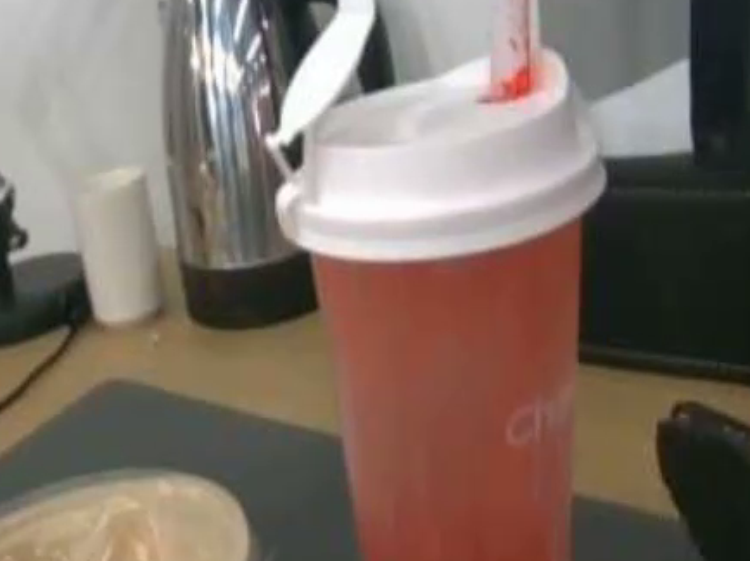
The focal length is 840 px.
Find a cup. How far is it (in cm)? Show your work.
Pixel: (111, 204)
Edge pixels: (81, 253), (156, 240)
Size in the image = √((156 − 81)² + (253 − 240)²) = 76 px
Actual size ≈ 6.8 cm
Distance = focal length × actual size ÷ size in the image = 840 × 6.8 ÷ 76 = 75.2 cm
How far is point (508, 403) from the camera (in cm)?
22.2
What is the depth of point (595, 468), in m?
0.453
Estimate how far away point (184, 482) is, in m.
0.377
